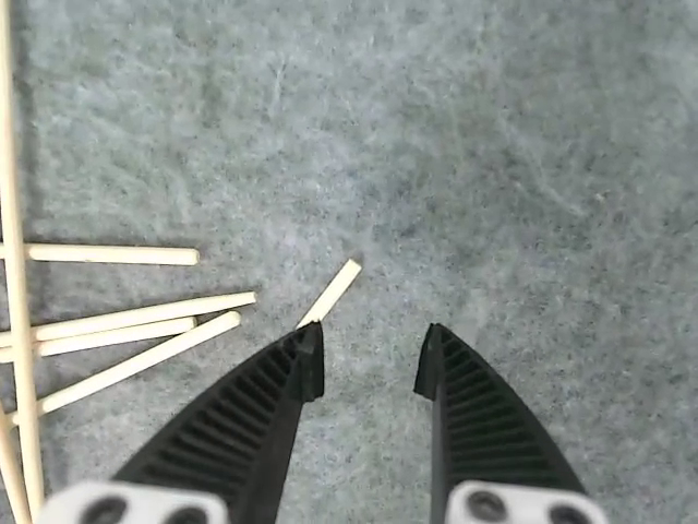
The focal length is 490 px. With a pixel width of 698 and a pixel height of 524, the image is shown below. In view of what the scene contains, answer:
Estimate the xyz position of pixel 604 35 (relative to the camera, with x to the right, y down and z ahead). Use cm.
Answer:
(7.9, -7.3, 15.8)

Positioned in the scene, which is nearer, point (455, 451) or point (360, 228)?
point (455, 451)

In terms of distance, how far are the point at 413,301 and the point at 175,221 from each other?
8.9 centimetres

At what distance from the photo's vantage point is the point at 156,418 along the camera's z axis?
0.183 meters

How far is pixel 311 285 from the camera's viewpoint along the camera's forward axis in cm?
17.4

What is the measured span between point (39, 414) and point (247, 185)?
0.117m

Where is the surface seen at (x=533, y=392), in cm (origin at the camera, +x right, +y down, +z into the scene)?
(6.1, 4.5, 17.3)

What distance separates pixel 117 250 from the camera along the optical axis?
0.174m

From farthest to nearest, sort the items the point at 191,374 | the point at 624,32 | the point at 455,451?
the point at 191,374 → the point at 624,32 → the point at 455,451

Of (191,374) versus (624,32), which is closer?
(624,32)

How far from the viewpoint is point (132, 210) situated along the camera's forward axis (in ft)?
0.570

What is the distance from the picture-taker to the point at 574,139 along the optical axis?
6.38 inches

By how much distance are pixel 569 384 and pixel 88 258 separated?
0.175m

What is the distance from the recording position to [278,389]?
0.345 ft

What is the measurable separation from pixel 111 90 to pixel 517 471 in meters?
0.170

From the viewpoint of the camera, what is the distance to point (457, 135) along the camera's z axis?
0.165m

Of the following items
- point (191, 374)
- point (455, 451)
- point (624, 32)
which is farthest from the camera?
point (191, 374)

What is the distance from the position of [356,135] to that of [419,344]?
76mm

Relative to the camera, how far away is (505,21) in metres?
0.160

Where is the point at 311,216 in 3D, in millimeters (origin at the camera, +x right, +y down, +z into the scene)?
(-17, -16, 171)

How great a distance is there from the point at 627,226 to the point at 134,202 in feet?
0.553

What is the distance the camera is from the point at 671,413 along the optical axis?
171 mm

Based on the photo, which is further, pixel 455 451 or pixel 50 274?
pixel 50 274
